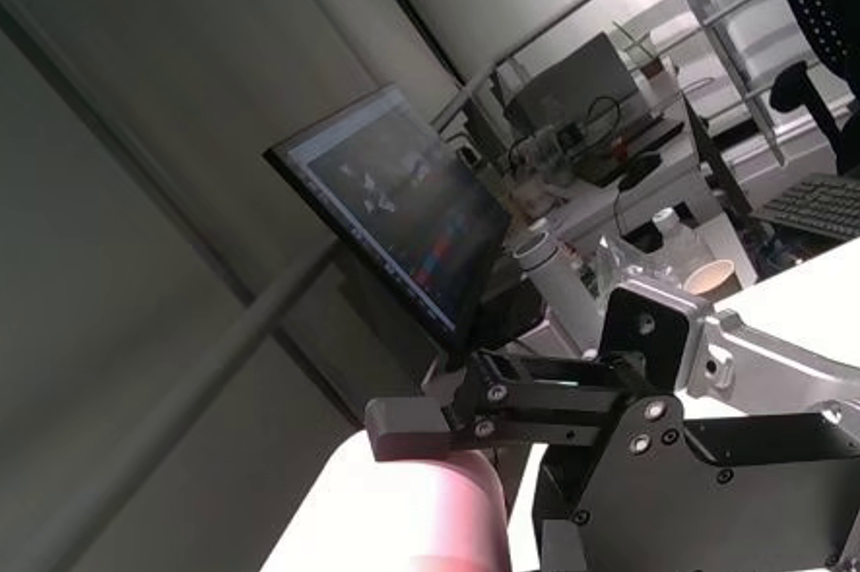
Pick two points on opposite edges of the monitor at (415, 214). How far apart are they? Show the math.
Physical size ≈ 37.8 cm
Edge pixels: (325, 118), (484, 287)
Size in the image = √((484 − 325)² + (287 − 118)²) = 232 px
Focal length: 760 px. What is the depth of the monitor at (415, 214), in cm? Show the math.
Distance from the camera = focal length × physical size ÷ size in the image = 760 × 37.8 ÷ 232 = 123.8 cm
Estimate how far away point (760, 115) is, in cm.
287.2
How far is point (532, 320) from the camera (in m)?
1.270
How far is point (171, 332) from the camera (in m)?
1.222
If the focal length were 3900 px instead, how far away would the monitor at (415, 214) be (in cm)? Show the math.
Distance from the camera = focal length × physical size ÷ size in the image = 3900 × 37.8 ÷ 232 = 635.4 cm
